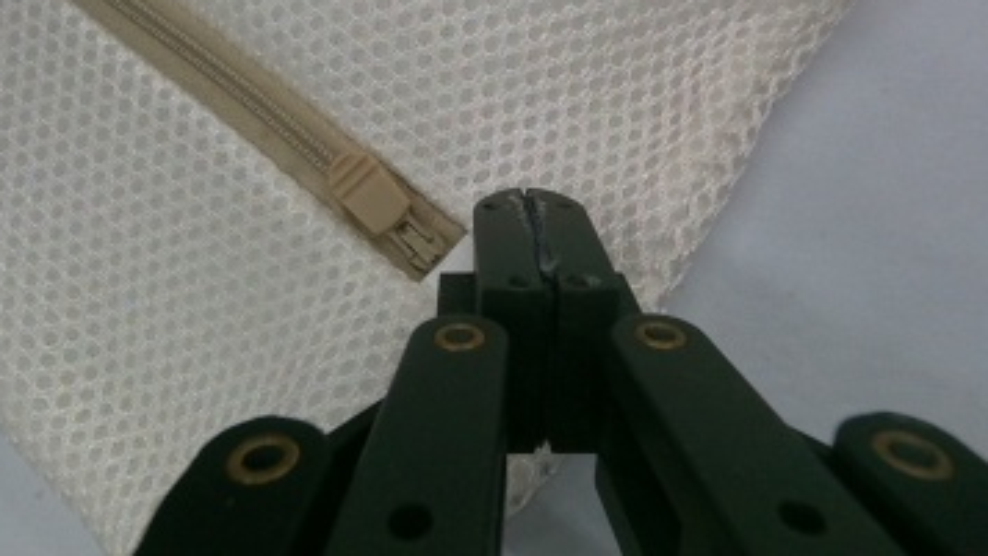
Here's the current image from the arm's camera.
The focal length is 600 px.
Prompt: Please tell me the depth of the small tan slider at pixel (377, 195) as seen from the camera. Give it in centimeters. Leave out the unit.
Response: 10.3

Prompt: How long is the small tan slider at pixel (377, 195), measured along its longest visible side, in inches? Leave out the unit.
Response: 0.6

